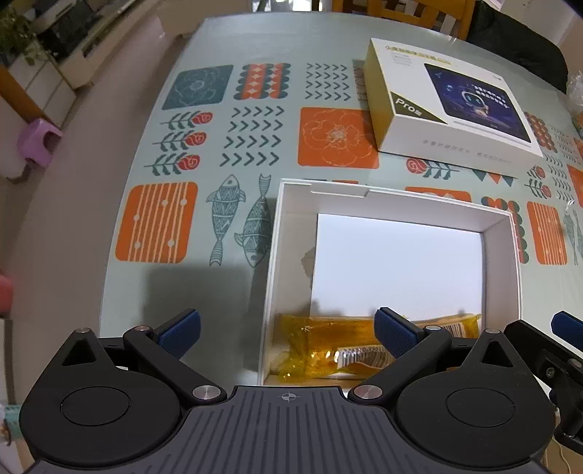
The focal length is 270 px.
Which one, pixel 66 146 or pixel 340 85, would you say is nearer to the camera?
pixel 340 85

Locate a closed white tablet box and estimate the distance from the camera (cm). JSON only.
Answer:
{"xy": [448, 105], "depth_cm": 25.2}

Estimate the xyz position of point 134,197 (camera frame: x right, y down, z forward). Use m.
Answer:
(-0.196, -0.067, 0.302)

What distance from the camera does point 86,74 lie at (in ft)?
4.439

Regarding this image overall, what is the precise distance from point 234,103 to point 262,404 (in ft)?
1.256

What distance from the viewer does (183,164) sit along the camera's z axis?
12.33 inches

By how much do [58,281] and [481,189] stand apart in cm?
169.5

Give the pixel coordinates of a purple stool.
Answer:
[36,141]

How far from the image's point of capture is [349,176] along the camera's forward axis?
0.997ft

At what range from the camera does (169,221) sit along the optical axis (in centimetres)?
29.1

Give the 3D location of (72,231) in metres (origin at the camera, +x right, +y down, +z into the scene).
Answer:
(-1.170, -0.104, 1.130)

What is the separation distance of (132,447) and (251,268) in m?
0.241

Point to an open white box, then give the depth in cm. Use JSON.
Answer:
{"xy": [272, 262], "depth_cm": 20.7}

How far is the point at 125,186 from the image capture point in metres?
0.307

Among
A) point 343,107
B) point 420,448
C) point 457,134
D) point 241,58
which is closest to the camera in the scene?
point 420,448

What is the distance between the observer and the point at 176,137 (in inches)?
12.85

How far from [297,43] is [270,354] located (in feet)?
1.603

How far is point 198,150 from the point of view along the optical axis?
319 millimetres

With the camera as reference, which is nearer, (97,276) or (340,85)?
(340,85)

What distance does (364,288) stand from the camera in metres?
0.259
